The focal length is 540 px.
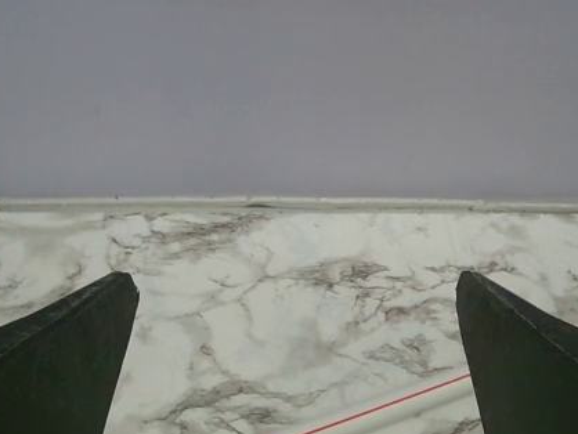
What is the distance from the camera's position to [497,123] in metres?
0.523

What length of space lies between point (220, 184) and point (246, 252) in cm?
8.1

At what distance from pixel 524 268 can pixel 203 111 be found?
377 millimetres

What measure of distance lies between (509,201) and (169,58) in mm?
416

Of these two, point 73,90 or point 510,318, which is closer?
point 510,318

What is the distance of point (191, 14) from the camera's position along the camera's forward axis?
1.362 feet

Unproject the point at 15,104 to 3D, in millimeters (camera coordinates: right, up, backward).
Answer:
(-240, 99, -489)

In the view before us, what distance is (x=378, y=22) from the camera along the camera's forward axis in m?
0.422

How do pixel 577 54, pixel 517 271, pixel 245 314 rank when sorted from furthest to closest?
pixel 517 271 > pixel 245 314 > pixel 577 54

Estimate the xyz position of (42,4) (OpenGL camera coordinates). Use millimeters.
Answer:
(-182, 156, -407)

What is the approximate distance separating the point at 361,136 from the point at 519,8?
0.183m

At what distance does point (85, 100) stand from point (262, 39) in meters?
0.171

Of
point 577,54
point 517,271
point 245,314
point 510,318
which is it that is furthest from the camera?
point 517,271

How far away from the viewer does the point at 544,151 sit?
1.837 ft

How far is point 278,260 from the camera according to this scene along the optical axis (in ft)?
1.856

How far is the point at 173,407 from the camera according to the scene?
475mm

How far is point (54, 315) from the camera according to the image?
4.44 inches

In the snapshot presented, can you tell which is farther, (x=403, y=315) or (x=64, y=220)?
(x=64, y=220)

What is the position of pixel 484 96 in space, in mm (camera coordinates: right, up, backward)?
(181, 112, -490)

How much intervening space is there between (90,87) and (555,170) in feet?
1.594

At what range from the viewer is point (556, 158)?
570 millimetres

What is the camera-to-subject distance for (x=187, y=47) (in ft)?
1.445

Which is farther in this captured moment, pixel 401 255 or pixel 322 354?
pixel 401 255
